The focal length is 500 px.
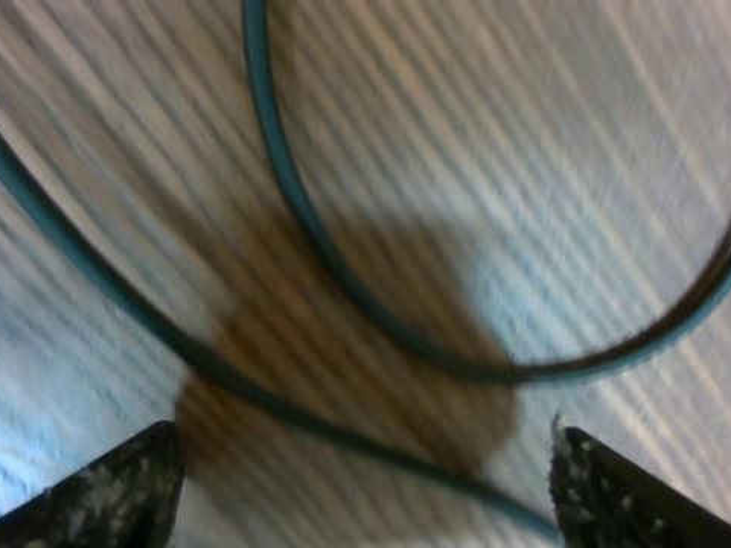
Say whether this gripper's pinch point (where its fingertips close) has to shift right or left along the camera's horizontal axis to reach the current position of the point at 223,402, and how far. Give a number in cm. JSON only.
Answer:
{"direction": "left", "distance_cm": 2.9}

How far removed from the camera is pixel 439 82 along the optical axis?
0.314ft

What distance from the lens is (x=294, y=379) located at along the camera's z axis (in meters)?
0.10

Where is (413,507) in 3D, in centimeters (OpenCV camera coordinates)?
(1.1, 5.3, 11.1)

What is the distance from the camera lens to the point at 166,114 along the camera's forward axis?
90mm

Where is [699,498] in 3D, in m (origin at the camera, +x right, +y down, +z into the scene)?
(0.085, 0.057, 0.123)

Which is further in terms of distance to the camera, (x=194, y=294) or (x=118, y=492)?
(x=194, y=294)

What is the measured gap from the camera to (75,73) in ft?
0.28

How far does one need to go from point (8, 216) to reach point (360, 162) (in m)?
0.07

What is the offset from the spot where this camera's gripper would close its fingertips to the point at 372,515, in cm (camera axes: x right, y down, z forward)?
(0.1, 2.0, 1.5)

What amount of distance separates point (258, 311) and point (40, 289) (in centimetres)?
4.0

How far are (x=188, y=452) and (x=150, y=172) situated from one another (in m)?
0.06

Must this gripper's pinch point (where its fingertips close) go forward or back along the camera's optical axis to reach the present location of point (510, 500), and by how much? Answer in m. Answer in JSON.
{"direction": "forward", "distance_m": 0.020}

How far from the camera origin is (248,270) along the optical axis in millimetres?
97

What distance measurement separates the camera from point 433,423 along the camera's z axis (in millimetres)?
108

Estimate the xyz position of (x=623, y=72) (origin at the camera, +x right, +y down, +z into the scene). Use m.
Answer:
(0.053, -0.042, 0.101)

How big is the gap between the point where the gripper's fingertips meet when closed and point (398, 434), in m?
0.01

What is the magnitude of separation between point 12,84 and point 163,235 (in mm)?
35

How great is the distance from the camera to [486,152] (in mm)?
100

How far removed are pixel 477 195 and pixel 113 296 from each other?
0.07 metres

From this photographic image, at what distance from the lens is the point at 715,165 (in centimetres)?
10.7

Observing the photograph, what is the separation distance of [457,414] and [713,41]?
9.6 cm

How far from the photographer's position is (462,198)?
10.0 cm

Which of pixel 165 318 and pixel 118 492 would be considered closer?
pixel 118 492
